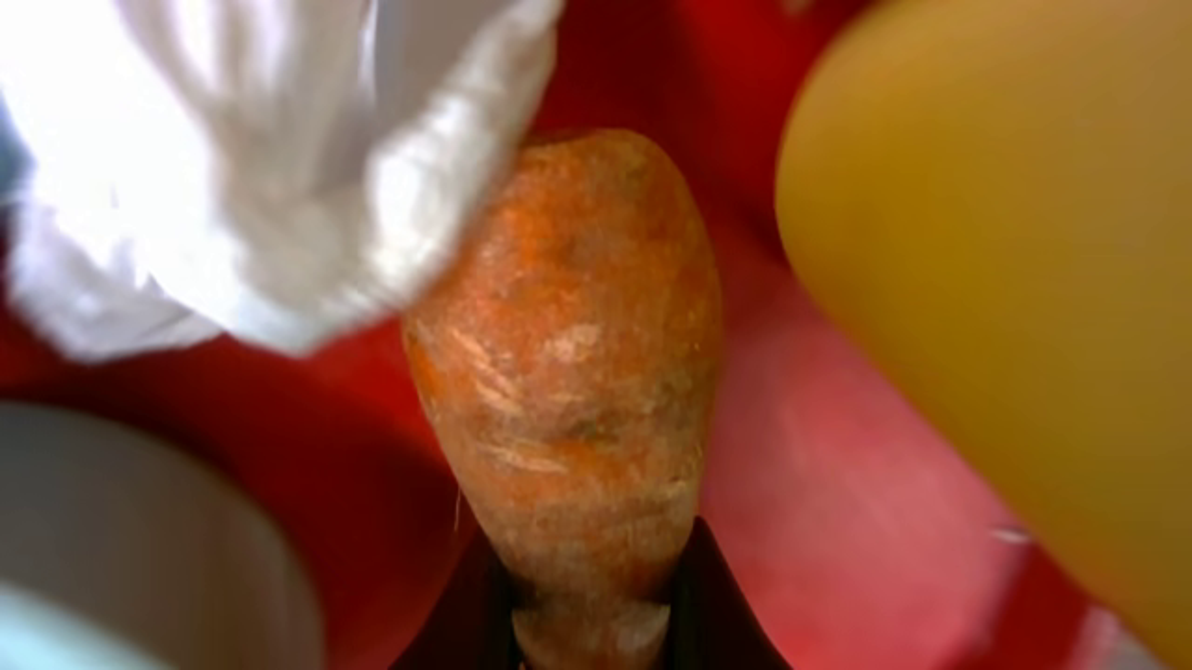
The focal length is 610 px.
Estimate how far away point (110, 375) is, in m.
0.102
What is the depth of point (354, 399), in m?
0.109
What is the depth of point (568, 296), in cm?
6.2
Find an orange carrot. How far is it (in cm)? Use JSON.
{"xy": [565, 334], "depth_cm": 6.2}
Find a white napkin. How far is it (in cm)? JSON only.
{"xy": [270, 138], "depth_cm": 7.7}
